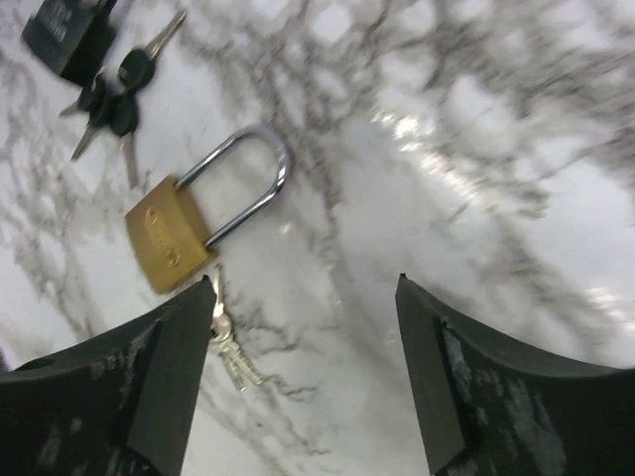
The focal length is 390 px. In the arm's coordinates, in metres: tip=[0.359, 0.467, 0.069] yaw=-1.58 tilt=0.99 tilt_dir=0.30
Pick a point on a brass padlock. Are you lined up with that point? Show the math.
Brass padlock: pixel (173, 240)
Spot straight below the gripper: (348, 284)
Offset right in the image: about -0.099 m
Offset up in the image: about 0.024 m
Image right, in the arm's axes = (cos(yaw), sin(yaw)) = (cos(-1.58), sin(-1.58)) = (-0.009, -1.000)
Image up, in the arm's axes = (-sin(yaw), cos(yaw)) = (1.000, -0.009)
Move = offset right * image right + offset up * image up = -0.099 * (-0.009, -1.000) + 0.024 * (1.000, -0.009) = (0.025, 0.099) m
Goal = tip + move = (0.359, 0.467) + (0.025, 0.099) = (0.384, 0.566) m
Distance to move = sqrt(0.025^2 + 0.099^2) = 0.102 m
Lined up (within 0.02 m)? 0.102 >= 0.02, so no
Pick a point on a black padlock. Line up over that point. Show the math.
Black padlock: pixel (69, 34)
Spot straight below the gripper: (348, 284)
Offset right in the image: about -0.175 m
Offset up in the image: about 0.158 m
Image right, in the arm's axes = (cos(yaw), sin(yaw)) = (cos(-1.58), sin(-1.58)) = (-0.009, -1.000)
Image up, in the arm's axes = (-sin(yaw), cos(yaw)) = (1.000, -0.009)
Move = offset right * image right + offset up * image up = -0.175 * (-0.009, -1.000) + 0.158 * (1.000, -0.009) = (0.160, 0.174) m
Goal = tip + move = (0.359, 0.467) + (0.160, 0.174) = (0.519, 0.641) m
Distance to move = sqrt(0.160^2 + 0.174^2) = 0.236 m
Lined up already (within 0.02 m)? 0.236 >= 0.02, so no
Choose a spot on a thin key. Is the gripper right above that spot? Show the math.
Thin key: pixel (137, 68)
Spot straight below the gripper: (348, 284)
Offset right in the image: about -0.136 m
Offset up in the image: about 0.136 m
Image right, in the arm's axes = (cos(yaw), sin(yaw)) = (cos(-1.58), sin(-1.58)) = (-0.009, -1.000)
Image up, in the arm's axes = (-sin(yaw), cos(yaw)) = (1.000, -0.009)
Move = offset right * image right + offset up * image up = -0.136 * (-0.009, -1.000) + 0.136 * (1.000, -0.009) = (0.137, 0.135) m
Goal = tip + move = (0.359, 0.467) + (0.137, 0.135) = (0.496, 0.602) m
Distance to move = sqrt(0.137^2 + 0.135^2) = 0.192 m
Lined up (within 0.02 m)? 0.192 >= 0.02, so no
